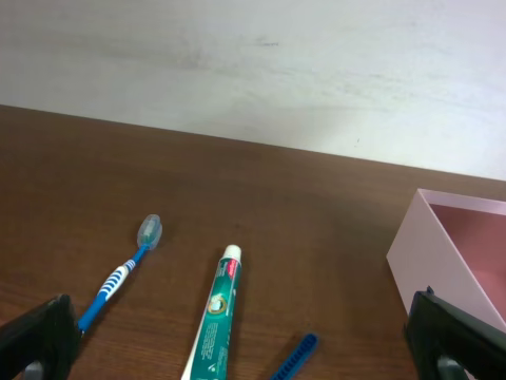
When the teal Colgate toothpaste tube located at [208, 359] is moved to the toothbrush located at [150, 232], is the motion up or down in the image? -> up
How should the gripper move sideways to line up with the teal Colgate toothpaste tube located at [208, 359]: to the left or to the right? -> left
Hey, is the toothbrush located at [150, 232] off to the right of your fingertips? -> nope
